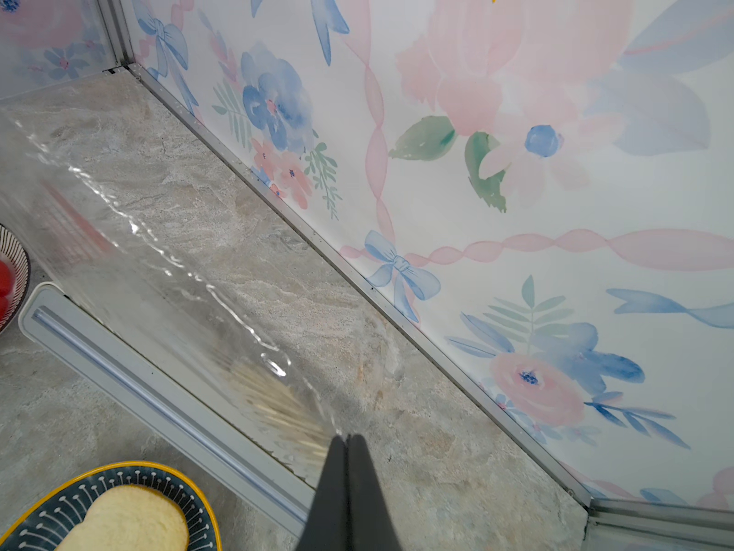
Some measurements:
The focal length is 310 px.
[request] Estimate the distance between the camera and the plastic wrap located at (163,286). Reply in plain English.
[reply] Close to 437 millimetres.
[request] Distance, the spot at pixel (333,245) to the plastic wrap located at (163,286)? Reply in plain English.
[reply] About 284 millimetres.
[request] what depth is the spot at pixel (446,126) at
Reply in plain English.
[reply] About 350 millimetres from the camera.
